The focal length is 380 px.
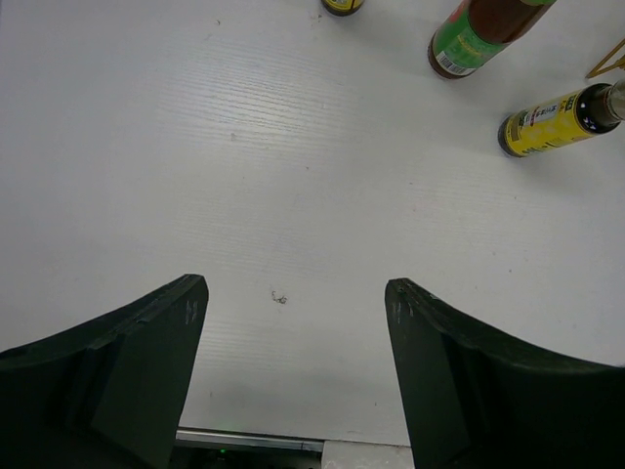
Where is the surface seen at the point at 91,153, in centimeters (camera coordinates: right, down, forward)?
(-20.3, -8.1, 35.3)

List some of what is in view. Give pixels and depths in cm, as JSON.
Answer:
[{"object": "green-labelled bottle", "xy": [469, 33], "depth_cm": 29.3}]

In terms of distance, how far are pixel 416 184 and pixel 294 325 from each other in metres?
0.183

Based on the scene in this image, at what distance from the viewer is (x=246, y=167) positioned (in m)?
0.362

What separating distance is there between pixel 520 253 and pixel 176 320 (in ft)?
1.220

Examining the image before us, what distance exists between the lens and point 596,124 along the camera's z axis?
0.270 m

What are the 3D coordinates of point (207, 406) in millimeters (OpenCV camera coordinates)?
(-100, 163, 373)

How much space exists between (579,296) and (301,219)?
299 mm

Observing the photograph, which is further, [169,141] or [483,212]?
[483,212]

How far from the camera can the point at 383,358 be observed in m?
0.381

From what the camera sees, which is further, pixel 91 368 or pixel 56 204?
pixel 56 204

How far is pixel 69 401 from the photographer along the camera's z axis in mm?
63

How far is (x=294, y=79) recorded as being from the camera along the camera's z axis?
14.21 inches

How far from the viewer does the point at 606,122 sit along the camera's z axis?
0.869ft

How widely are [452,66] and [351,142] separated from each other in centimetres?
11.1

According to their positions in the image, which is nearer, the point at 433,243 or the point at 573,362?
the point at 573,362

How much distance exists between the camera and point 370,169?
37.0cm

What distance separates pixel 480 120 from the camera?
374 millimetres
